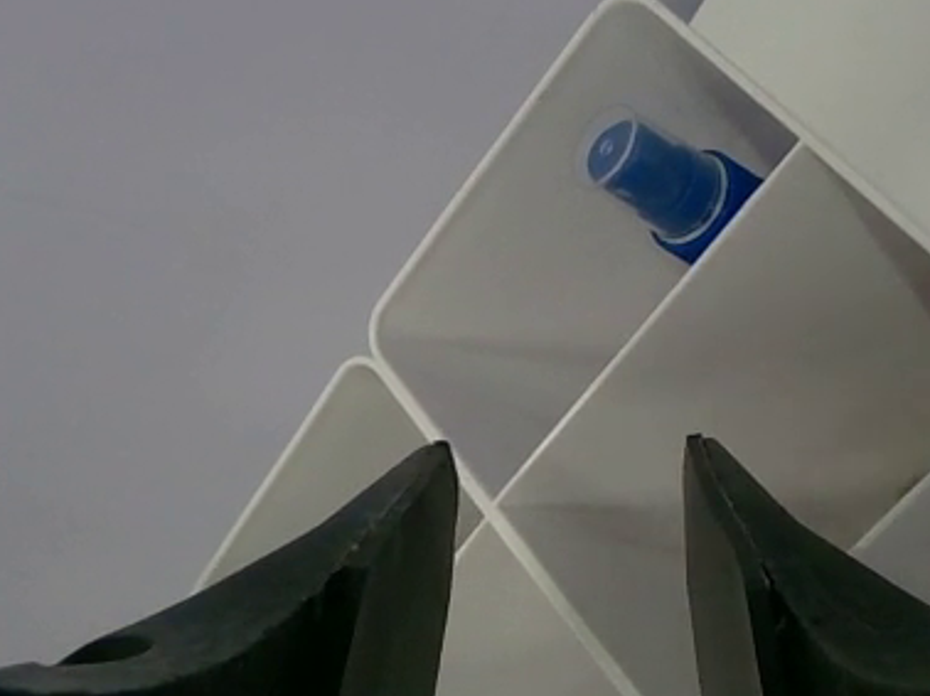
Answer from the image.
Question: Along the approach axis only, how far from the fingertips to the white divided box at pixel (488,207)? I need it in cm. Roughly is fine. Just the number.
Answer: 7

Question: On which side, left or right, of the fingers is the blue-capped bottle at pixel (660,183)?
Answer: right

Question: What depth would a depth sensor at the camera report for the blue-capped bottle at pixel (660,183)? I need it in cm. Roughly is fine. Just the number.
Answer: 17

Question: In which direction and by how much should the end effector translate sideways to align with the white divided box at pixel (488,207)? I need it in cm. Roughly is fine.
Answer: 2 to the left

